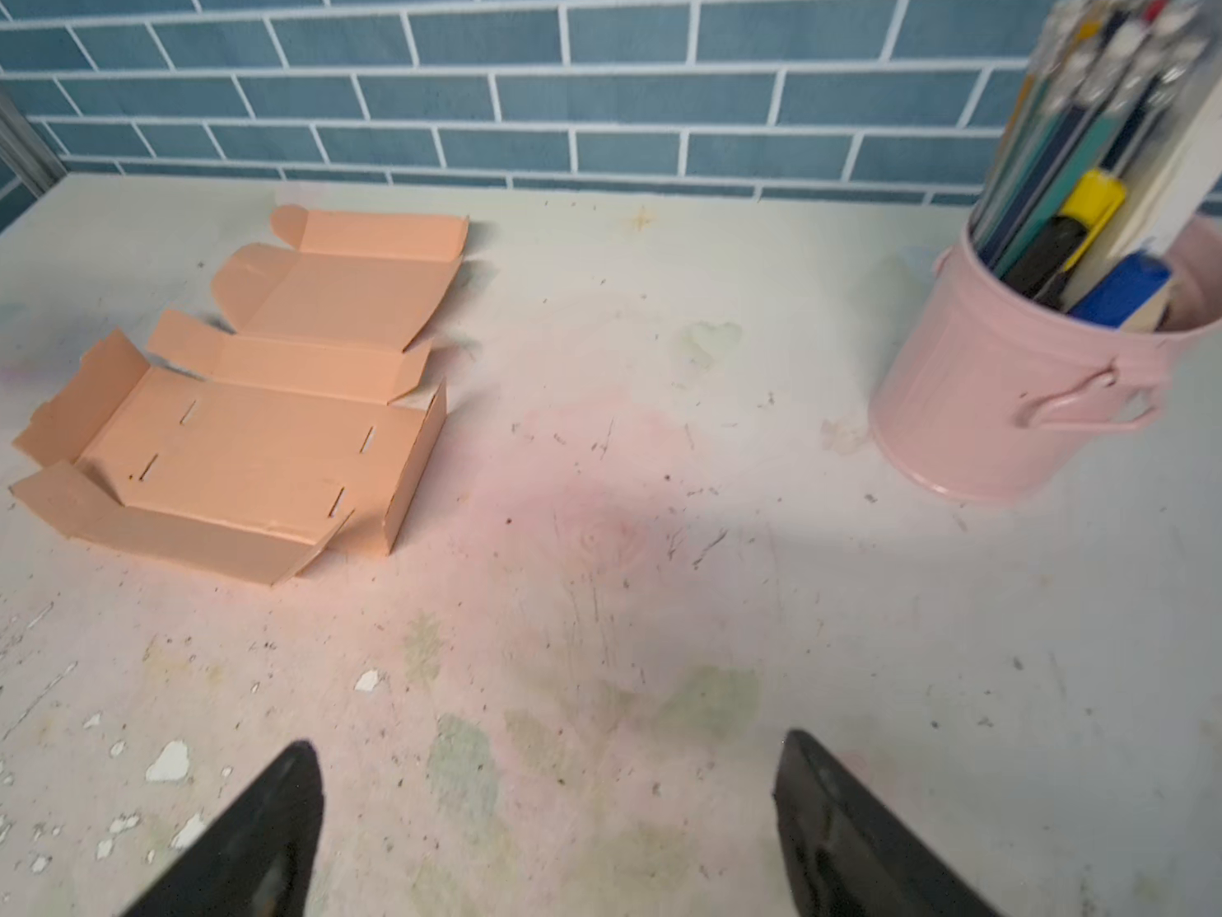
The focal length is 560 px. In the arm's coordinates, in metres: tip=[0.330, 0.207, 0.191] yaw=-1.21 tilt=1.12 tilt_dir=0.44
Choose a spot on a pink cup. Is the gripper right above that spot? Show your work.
Pink cup: at (1007, 383)
Going straight down, the gripper lands at: (598, 844)
Error right in the image ≈ 0.192 m
Error up in the image ≈ 0.148 m
Image right, in the arm's axes = (cos(yaw), sin(yaw)) = (cos(-1.21), sin(-1.21)) = (0.353, -0.936)
Image up, in the arm's axes = (-sin(yaw), cos(yaw)) = (0.936, 0.353)
Move = error right × image right + error up × image up = 0.192 × (0.353, -0.936) + 0.148 × (0.936, 0.353) = (0.206, -0.127) m
Target = tip + move = (0.330, 0.207) + (0.206, -0.127) = (0.536, 0.080) m
Distance to move = √(0.206² + (-0.127)²) = 0.242 m
Lined up (within 0.02 m)? 0.242 ≥ 0.02, so no
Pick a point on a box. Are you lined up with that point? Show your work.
Box: at (255, 465)
Going straight down, the gripper lands at: (598, 844)
Error right in the image ≈ -0.217 m
Error up in the image ≈ 0.199 m
Image right, in the arm's axes = (cos(yaw), sin(yaw)) = (cos(-1.21), sin(-1.21)) = (0.353, -0.936)
Image up, in the arm's axes = (-sin(yaw), cos(yaw)) = (0.936, 0.353)
Move = error right × image right + error up × image up = -0.217 × (0.353, -0.936) + 0.199 × (0.936, 0.353) = (0.110, 0.273) m
Target = tip + move = (0.330, 0.207) + (0.110, 0.273) = (0.440, 0.480) m
Distance to move = √(0.110² + 0.273²) = 0.294 m
Lined up (within 0.02 m)? 0.294 ≥ 0.02, so no
